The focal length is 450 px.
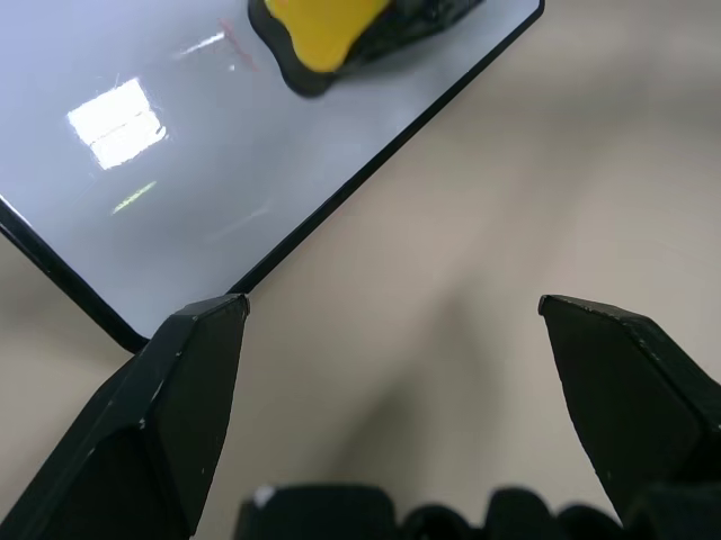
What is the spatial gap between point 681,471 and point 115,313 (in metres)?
0.120

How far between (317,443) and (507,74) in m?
0.207

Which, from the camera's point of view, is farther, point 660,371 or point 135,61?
point 135,61

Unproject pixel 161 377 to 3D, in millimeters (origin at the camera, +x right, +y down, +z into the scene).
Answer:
(-28, 15, 63)

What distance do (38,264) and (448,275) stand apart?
120 millimetres

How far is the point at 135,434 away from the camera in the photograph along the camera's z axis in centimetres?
5.7

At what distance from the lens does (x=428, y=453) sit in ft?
0.395

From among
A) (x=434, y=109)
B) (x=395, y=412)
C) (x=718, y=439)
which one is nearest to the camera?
(x=718, y=439)

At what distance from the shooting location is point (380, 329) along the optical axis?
0.464 feet

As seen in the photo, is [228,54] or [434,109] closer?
[228,54]

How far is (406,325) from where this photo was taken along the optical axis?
14.3 cm

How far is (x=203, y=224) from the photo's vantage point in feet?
0.416

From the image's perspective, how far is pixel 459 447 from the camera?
0.121 metres

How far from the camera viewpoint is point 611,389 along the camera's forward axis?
77 mm

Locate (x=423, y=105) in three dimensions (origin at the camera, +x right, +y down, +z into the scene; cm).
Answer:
(2.7, -7.2, 19.1)

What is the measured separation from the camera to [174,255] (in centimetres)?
12.1

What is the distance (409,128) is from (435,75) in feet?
0.103
